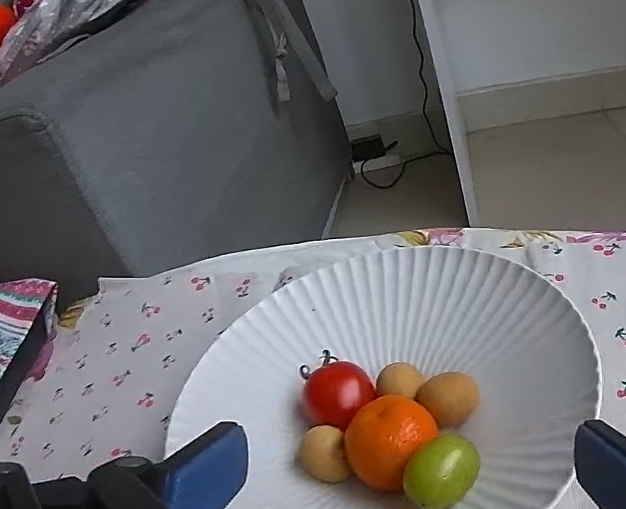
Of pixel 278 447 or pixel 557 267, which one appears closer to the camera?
pixel 278 447

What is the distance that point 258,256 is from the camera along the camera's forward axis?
1.548ft

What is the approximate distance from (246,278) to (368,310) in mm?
143

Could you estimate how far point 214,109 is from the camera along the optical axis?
690mm

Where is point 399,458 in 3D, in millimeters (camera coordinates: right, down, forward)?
(35, 87, 239)

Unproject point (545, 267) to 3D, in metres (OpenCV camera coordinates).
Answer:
(0.144, 0.007, 0.345)

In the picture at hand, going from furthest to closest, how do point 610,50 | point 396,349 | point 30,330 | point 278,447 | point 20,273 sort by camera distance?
point 610,50, point 20,273, point 30,330, point 396,349, point 278,447

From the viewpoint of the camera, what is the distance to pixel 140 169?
1.772 ft

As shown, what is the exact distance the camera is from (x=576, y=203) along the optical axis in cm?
96.6

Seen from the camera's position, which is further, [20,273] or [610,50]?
[610,50]

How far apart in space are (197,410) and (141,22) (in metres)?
0.451

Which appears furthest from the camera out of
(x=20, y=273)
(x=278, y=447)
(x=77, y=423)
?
(x=20, y=273)

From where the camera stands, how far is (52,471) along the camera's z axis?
1.183 feet

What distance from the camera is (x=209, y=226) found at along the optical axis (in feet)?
2.116

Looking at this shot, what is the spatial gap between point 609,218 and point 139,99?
0.764 m

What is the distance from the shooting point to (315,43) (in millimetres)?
1170

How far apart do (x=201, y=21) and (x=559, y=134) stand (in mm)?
831

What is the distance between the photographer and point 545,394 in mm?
241

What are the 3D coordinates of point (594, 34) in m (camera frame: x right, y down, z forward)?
(0.600, -0.500, 1.123)

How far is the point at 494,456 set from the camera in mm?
236

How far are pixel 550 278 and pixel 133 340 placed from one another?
0.313m

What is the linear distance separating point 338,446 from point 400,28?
1.064 meters
